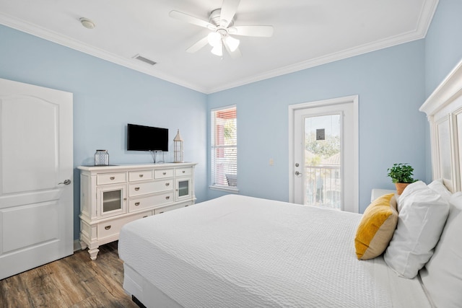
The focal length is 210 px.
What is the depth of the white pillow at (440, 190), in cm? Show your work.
Edge pixels: (428, 183), (449, 199)
True size ≈ 17.6 cm
Size in pixels = √((449 - 428)² + (199 - 183)²) = 26 px
Distance from the camera = focal length · true size / size in pixels = 210 · 17.6 / 26 = 142.2 cm
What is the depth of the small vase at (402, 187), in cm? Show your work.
Edge pixels: (394, 183), (410, 183)
True size ≈ 15.1 cm
Size in pixels = 410 - 394 = 16 px
Distance from the camera = focal length · true size / size in pixels = 210 · 15.1 / 16 = 198.2 cm
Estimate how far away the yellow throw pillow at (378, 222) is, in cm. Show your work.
Edge pixels: (392, 192), (362, 260)
True size ≈ 39.0 cm
Size in pixels = √((392 - 362)² + (260 - 192)²) = 74 px
Distance from the camera = focal length · true size / size in pixels = 210 · 39.0 / 74 = 110.7 cm
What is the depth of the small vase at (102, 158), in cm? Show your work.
Edge pixels: (101, 149), (101, 165)
True size ≈ 22.2 cm
Size in pixels = 165 - 149 = 16 px
Distance from the camera = focal length · true size / size in pixels = 210 · 22.2 / 16 = 291.4 cm
